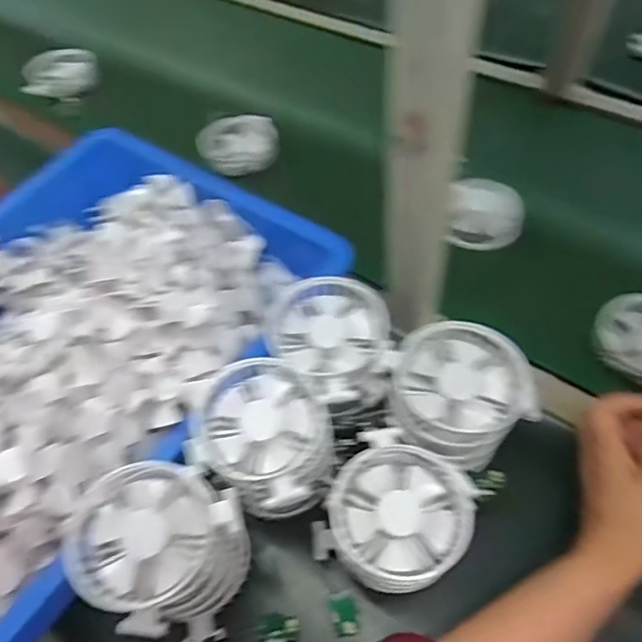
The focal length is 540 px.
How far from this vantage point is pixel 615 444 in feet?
1.345

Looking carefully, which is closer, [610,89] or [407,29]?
[407,29]

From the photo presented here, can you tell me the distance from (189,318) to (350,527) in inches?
8.74

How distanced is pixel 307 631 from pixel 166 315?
0.288m

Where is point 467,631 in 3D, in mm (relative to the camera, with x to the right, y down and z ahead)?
(117, 247, 419)

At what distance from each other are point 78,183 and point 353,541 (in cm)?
51.9

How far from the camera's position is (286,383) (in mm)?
398

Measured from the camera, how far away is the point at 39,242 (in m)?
0.614

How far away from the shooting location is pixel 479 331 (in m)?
0.403

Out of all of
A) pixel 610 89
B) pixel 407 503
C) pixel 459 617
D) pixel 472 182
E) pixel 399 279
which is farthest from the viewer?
pixel 610 89

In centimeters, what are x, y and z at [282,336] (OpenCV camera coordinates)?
(-3.1, 1.3, 43.2)

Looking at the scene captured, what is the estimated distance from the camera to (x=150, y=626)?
1.134ft

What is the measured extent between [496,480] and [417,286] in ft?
0.591

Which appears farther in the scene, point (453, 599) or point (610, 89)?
point (610, 89)

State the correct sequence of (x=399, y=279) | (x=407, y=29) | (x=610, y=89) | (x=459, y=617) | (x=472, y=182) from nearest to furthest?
(x=407, y=29), (x=459, y=617), (x=399, y=279), (x=472, y=182), (x=610, y=89)

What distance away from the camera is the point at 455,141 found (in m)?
0.406

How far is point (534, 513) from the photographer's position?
1.419ft

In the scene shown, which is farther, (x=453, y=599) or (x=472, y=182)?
(x=472, y=182)

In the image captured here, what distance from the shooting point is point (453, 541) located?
1.175 ft

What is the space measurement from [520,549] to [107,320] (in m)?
0.397

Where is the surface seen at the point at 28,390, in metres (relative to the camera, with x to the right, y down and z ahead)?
(-0.258, 0.061, 0.468)

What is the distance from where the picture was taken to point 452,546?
357 millimetres

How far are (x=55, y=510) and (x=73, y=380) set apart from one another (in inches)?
4.18
